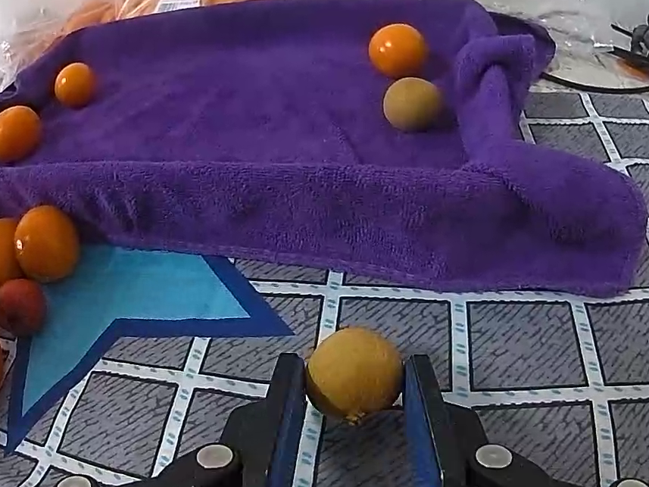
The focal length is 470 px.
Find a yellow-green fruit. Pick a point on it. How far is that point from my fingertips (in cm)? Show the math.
Where the fingertips would meet: at (357, 378), depth ≈ 12.9 cm
Yellow-green fruit: at (354, 371), depth ≈ 10.9 cm
Ahead = object depth - fingertip depth = 10.9 - 12.9 = -2.0 cm
Right of the fingertips ≈ -0.1 cm
Down from the fingertips ≈ -0.8 cm
Straight-line distance = √(ahead² + right² + down²) = √((-2.0)² + (-0.1)² + (-0.8)²) = 2.2 cm
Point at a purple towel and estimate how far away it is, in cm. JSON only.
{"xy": [232, 129], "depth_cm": 22.8}
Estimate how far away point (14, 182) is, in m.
0.167
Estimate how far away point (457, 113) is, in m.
0.209
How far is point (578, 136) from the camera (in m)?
0.214
